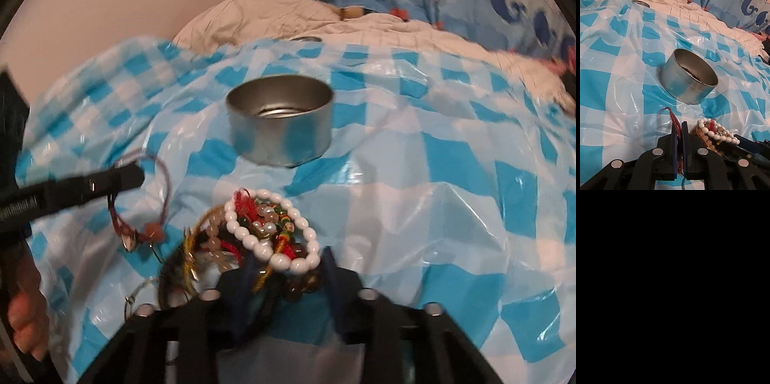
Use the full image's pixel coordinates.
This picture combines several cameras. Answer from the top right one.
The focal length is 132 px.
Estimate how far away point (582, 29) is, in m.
0.191
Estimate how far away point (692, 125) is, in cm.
19.8
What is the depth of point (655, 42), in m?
0.303
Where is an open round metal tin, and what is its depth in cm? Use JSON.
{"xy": [688, 79], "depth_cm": 19.3}
